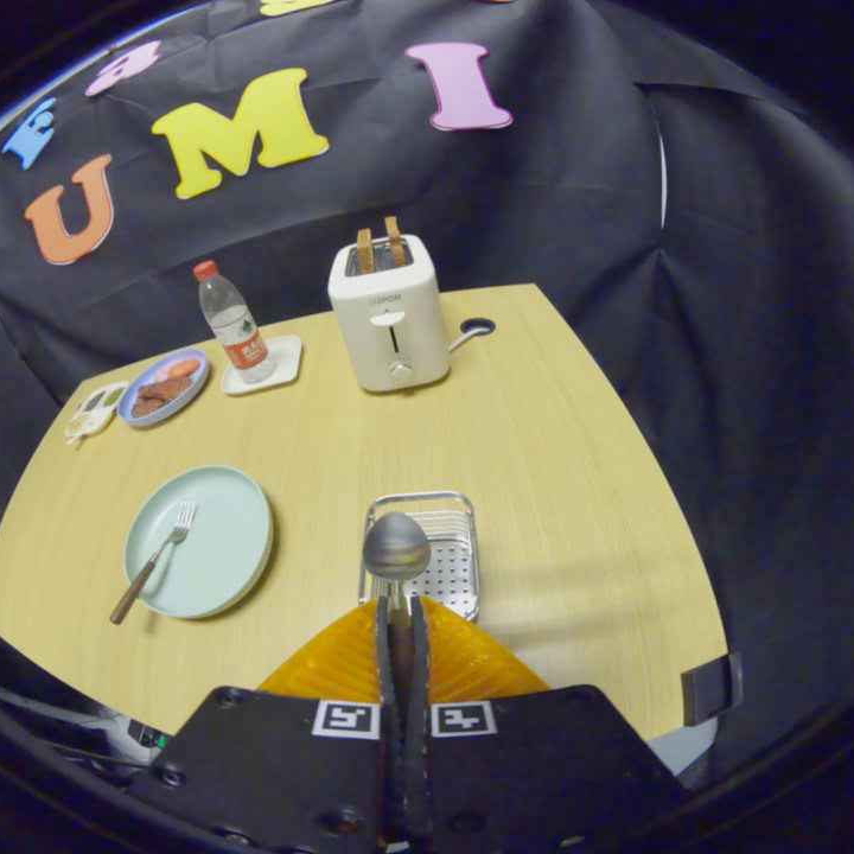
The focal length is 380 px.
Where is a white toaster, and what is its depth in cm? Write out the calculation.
Location: (387, 306)
Edges: (338, 323), (439, 304)
Span in the image = sqrt((439 - 338)**2 + (323 - 304)**2) = 103 px
Physical span ~ 11.4 cm
Depth = focal length * physical span / span in the image = 380 * 11.4 / 103 = 42.1 cm
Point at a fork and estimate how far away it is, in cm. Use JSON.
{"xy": [186, 505], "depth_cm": 40.0}
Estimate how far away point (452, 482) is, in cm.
38.2
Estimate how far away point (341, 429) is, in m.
0.465
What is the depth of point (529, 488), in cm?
36.0
